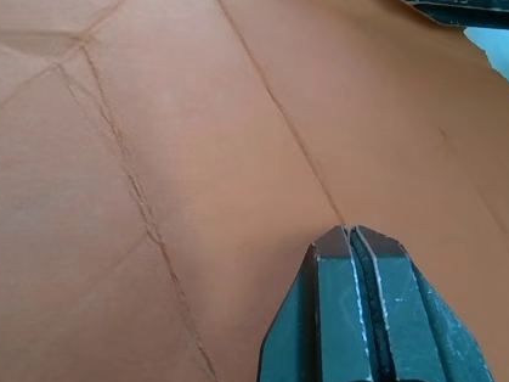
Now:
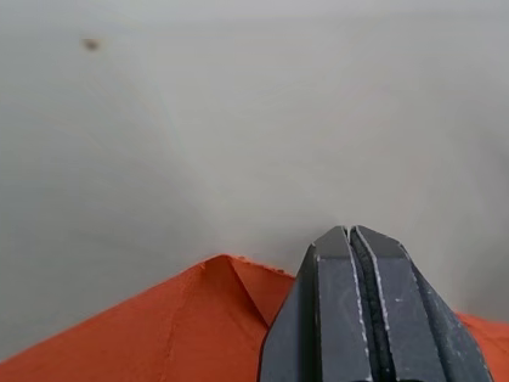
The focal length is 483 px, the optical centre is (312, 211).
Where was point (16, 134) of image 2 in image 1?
out of view
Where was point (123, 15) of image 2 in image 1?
out of view
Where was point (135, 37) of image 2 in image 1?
out of view
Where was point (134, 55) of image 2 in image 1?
out of view
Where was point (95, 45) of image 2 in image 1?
out of view
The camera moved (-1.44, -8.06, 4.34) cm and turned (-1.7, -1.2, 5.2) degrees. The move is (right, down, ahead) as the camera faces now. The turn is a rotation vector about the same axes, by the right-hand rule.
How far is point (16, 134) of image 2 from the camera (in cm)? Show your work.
In image 1: out of view, so can't triangulate
Estimated depth ≈ 9.3 cm
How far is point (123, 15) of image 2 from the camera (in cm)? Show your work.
In image 1: out of view, so can't triangulate
Estimated depth ≈ 12.0 cm
